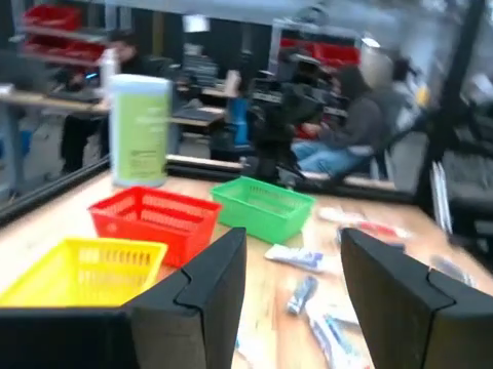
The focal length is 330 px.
In the wrist view, the vertical jog that puts the tool tip in line with the yellow slotted plastic bin located at (95, 272) is 14.8 cm down.
The red bin located at (124, 221) lies ahead of the gripper tips, along the gripper axis, by 28.3 cm.
To line up with the yellow slotted plastic bin located at (95, 272), the gripper must shift left.
In the gripper's forward direction, the gap from the tips to the yellow slotted plastic bin located at (95, 272) measures 20.0 cm.
With the gripper as reference, the red bin located at (124, 221) sits to the left.
